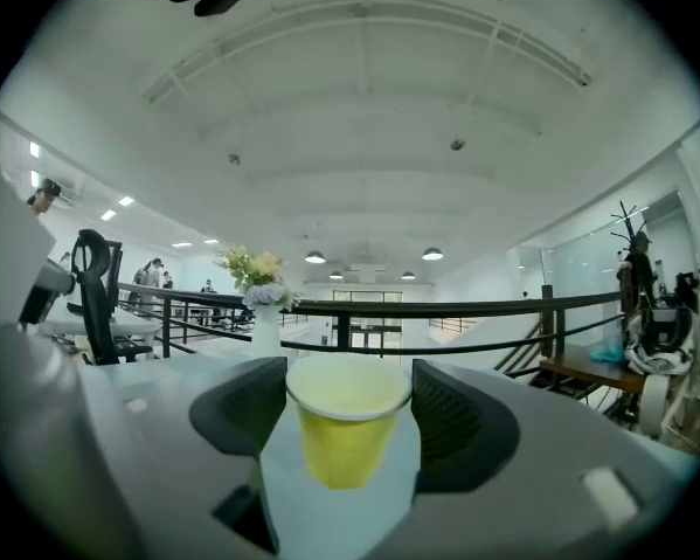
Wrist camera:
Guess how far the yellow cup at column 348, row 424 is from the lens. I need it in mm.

64

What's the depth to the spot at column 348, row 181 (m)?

3.532

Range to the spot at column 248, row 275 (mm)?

436

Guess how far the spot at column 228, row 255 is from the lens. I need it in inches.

16.7

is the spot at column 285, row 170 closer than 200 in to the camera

yes

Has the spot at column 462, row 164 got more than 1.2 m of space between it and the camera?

yes

